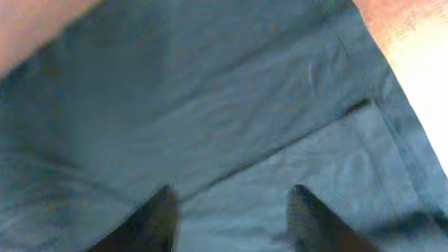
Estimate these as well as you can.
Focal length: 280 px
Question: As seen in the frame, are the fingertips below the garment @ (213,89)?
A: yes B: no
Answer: A

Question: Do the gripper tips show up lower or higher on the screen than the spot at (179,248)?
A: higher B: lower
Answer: A

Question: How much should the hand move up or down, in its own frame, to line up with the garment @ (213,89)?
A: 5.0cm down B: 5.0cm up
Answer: A

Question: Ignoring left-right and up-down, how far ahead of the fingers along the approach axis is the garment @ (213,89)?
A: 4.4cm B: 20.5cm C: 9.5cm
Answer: B

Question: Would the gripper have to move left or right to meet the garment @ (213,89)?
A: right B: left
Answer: B

